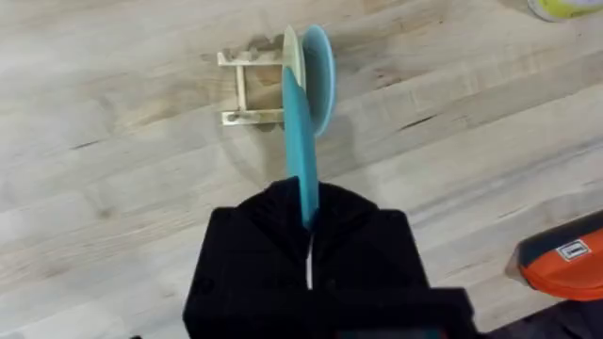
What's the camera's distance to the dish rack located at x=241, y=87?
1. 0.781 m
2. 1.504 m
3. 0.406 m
3
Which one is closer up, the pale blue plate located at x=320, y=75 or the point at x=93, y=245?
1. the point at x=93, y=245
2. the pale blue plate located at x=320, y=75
2
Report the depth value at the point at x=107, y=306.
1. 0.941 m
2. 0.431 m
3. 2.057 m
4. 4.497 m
2
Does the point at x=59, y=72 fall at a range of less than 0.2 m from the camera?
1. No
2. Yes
1
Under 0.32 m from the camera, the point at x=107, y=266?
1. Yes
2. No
2
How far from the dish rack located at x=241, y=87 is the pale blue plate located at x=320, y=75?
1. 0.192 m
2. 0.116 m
2
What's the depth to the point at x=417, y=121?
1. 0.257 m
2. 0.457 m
2
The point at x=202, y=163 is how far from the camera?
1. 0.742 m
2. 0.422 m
2
